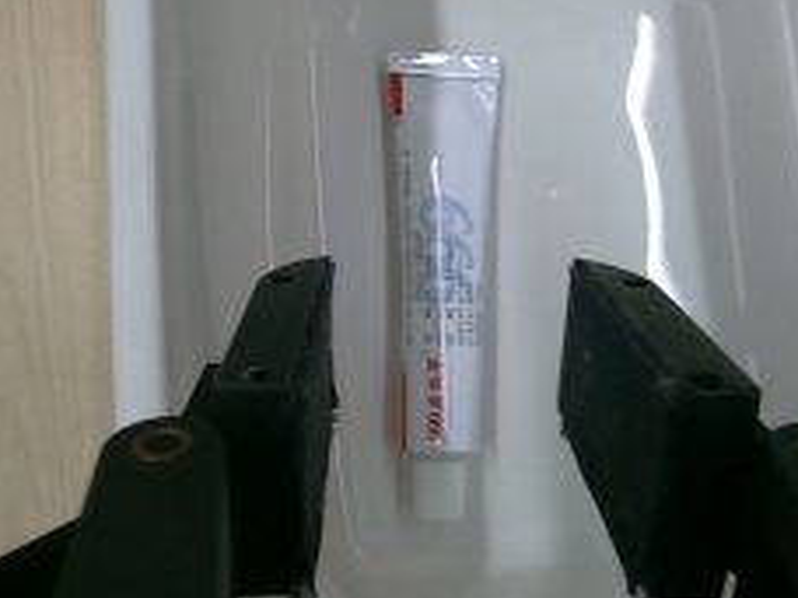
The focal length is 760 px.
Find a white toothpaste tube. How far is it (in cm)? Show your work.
Location: (442, 246)
Edge pixels: (444, 54), (444, 519)
Size in pixels = 519 - 54 = 465 px
True size ≈ 14.0 cm
Depth = focal length · true size / size in pixels = 760 · 14.0 / 465 = 22.9 cm
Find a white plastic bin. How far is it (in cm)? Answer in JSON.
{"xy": [771, 106], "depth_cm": 23.8}
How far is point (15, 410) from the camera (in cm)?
23.6
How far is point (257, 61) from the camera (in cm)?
24.8
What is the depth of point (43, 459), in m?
0.23
